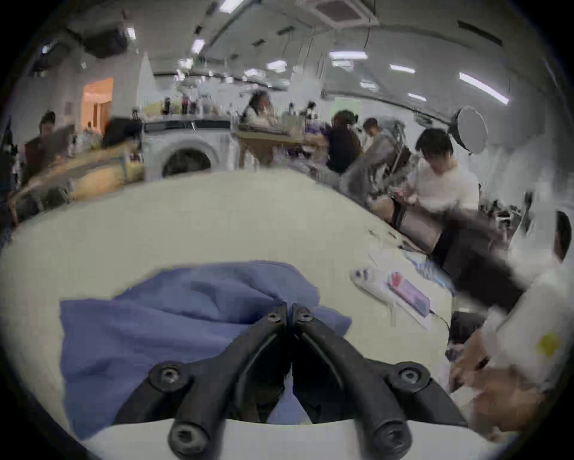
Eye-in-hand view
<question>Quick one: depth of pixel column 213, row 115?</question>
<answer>Approximately 0.922 m.</answer>
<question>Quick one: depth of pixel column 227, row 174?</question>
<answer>Approximately 0.793 m.</answer>
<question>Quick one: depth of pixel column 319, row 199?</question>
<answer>Approximately 0.764 m.</answer>
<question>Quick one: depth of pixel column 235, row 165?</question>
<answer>Approximately 1.186 m.</answer>
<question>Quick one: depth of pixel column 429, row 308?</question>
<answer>Approximately 0.340 m.</answer>
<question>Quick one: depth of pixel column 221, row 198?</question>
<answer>Approximately 0.582 m.</answer>
